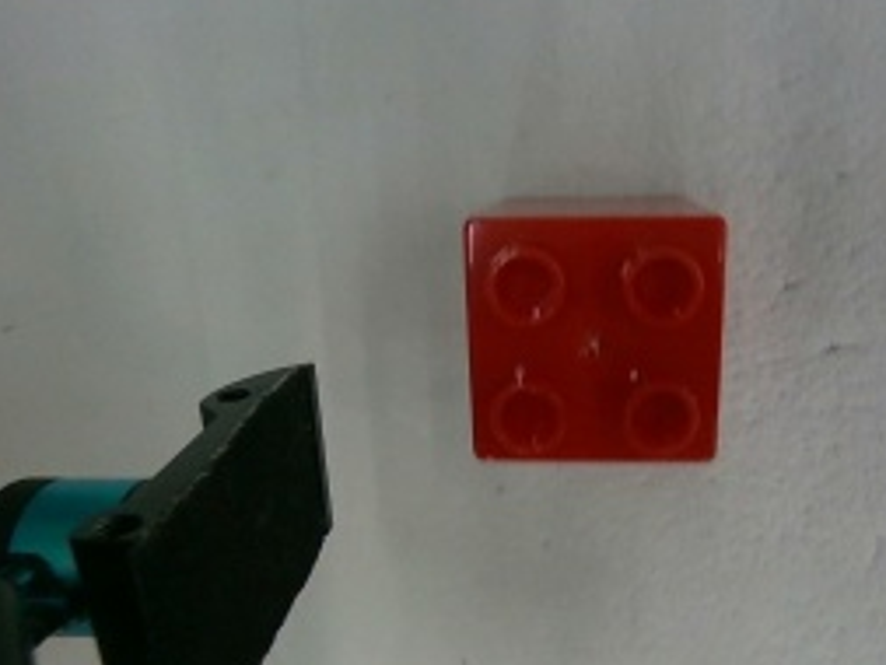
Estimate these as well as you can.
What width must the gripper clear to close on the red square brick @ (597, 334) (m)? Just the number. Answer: 0.030
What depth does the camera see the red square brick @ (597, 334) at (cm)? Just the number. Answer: 9.2
